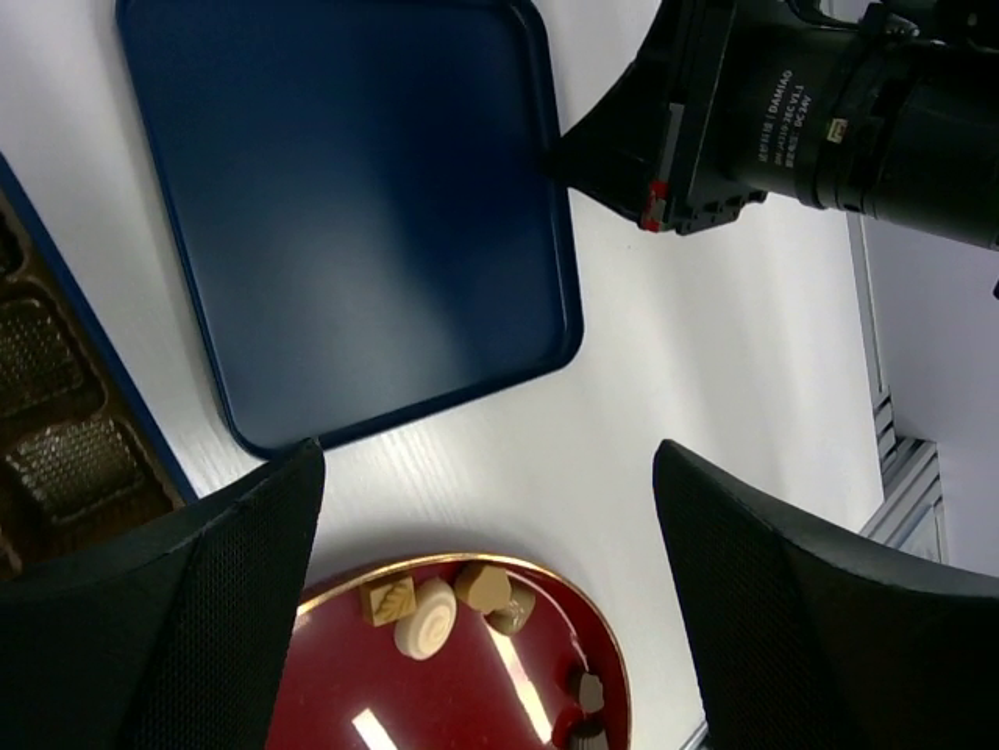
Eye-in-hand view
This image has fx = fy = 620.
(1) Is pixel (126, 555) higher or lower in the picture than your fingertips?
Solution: In the picture, pixel (126, 555) appears lower than the fingertips.
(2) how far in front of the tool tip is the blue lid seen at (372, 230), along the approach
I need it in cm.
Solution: 14.3 centimeters in the pointing direction.
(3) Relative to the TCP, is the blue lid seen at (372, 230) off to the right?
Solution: Nope.
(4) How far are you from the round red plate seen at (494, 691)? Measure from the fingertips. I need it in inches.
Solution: Around 9.6 inches, I'd say.
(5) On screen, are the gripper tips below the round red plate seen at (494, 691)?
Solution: Nope.
